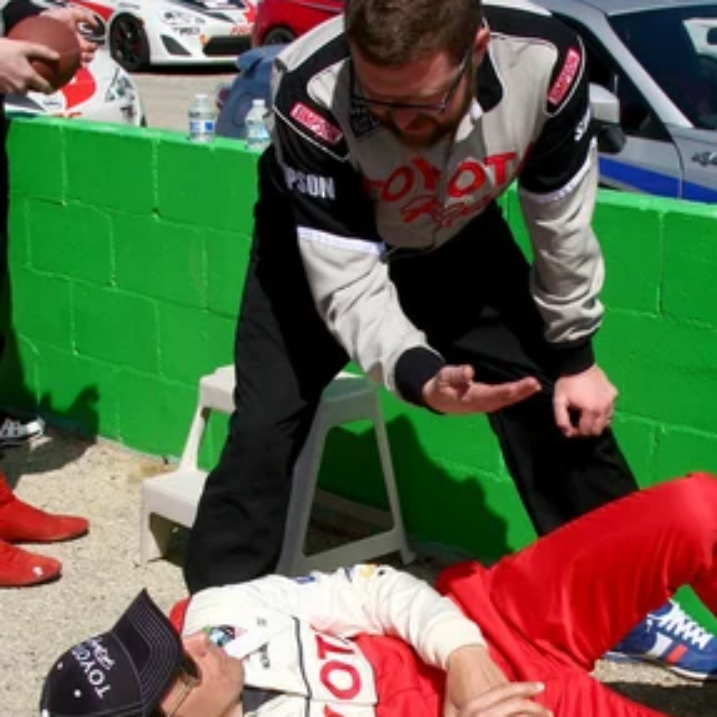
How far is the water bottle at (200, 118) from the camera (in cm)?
554.3
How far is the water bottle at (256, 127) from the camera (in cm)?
555.9
